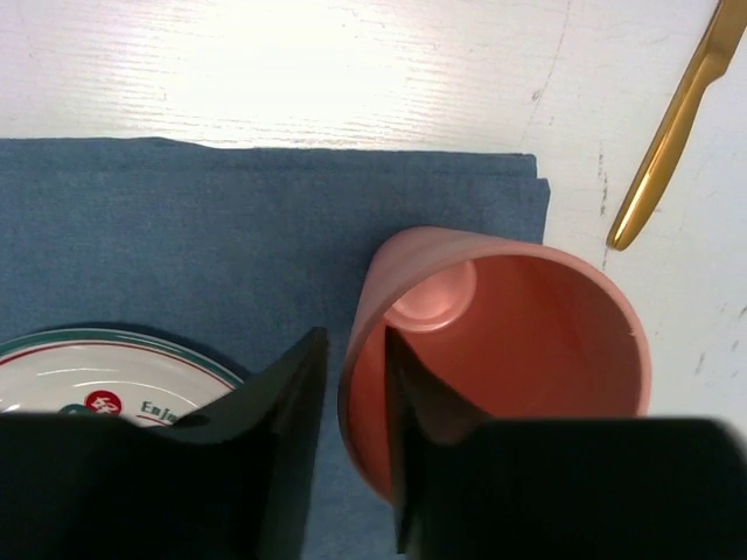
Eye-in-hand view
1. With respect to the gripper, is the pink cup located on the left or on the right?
Right.
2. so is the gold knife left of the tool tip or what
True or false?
False.
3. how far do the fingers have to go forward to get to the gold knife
13.9 cm.
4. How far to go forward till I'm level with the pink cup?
3.2 cm.
